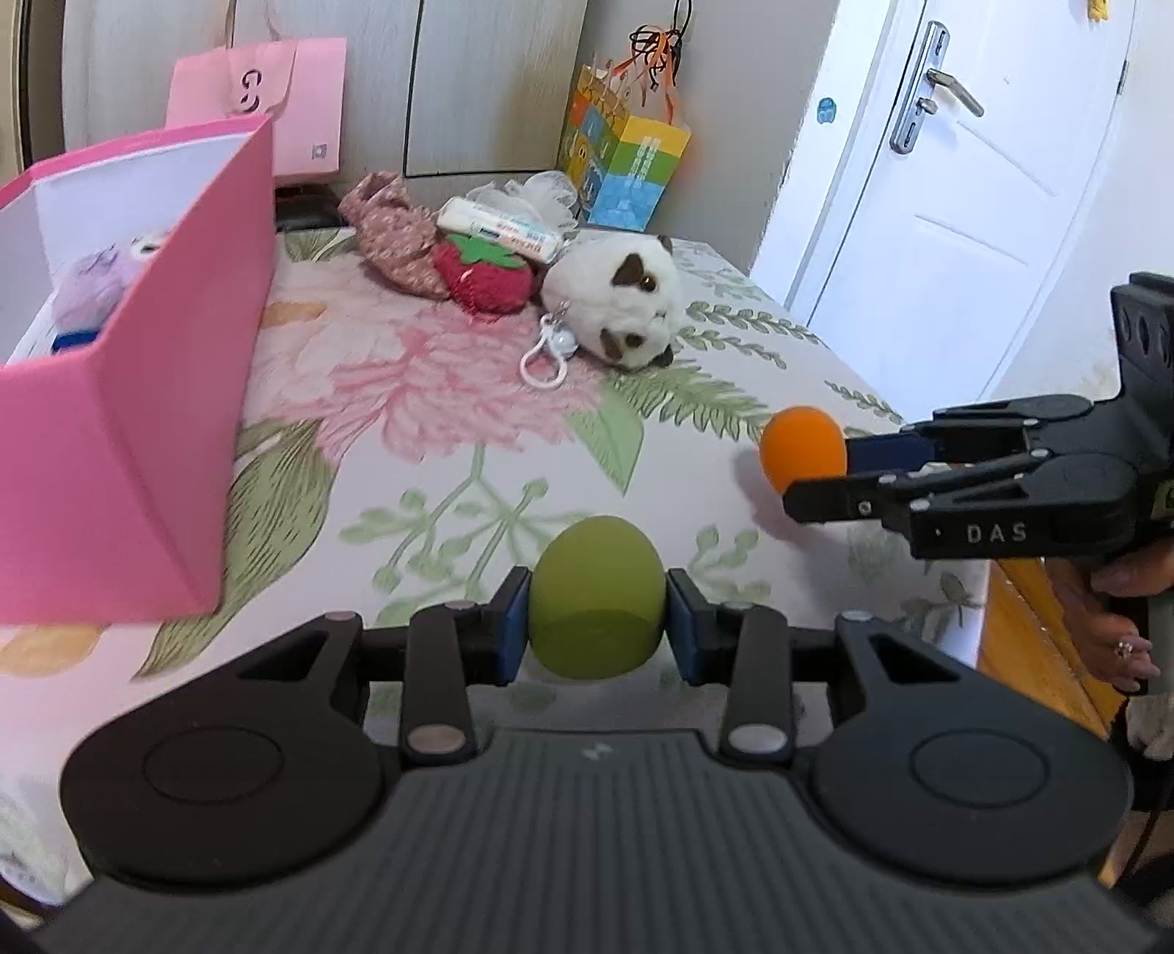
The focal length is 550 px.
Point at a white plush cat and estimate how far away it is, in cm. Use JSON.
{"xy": [624, 309], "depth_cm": 27.7}
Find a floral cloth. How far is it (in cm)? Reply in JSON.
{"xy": [393, 228], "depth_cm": 31.5}
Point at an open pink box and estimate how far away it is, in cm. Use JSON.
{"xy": [147, 412], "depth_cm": 10.9}
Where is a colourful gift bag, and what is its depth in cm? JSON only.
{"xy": [624, 173], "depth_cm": 75.8}
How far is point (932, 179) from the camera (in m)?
0.668
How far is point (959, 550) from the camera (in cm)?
14.6
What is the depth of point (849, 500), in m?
0.193
